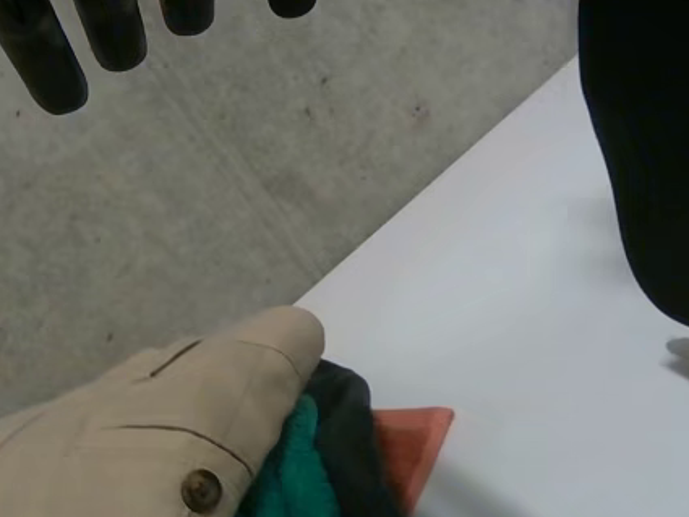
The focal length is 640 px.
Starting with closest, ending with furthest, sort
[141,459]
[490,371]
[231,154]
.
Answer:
[141,459], [490,371], [231,154]

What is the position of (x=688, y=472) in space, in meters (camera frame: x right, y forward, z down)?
(0.131, 0.249, 0.082)

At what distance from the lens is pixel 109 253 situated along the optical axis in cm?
61.4

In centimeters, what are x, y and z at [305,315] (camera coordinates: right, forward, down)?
(-2.0, 32.9, 2.9)

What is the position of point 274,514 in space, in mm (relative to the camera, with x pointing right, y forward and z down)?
(-29, 257, 104)

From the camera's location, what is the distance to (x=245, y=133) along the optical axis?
0.660 meters

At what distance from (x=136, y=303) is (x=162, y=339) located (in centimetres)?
4.6

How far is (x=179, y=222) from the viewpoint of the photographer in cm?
63.9

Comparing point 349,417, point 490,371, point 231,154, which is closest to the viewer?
point 349,417

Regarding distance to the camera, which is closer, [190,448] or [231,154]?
[190,448]

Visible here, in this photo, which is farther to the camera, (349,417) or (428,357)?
(428,357)

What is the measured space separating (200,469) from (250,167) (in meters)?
0.466

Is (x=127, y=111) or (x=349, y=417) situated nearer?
(x=349, y=417)

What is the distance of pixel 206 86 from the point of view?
640 mm

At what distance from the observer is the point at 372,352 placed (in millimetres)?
481

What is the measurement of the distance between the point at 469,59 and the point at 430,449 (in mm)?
548

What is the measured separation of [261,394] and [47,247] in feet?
1.313

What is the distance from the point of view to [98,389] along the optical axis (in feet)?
1.014

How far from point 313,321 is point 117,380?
0.105 m

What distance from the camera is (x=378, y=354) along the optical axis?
0.473 m

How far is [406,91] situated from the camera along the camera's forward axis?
731 mm

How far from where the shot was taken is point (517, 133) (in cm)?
70.4

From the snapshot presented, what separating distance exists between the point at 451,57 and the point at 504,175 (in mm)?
209
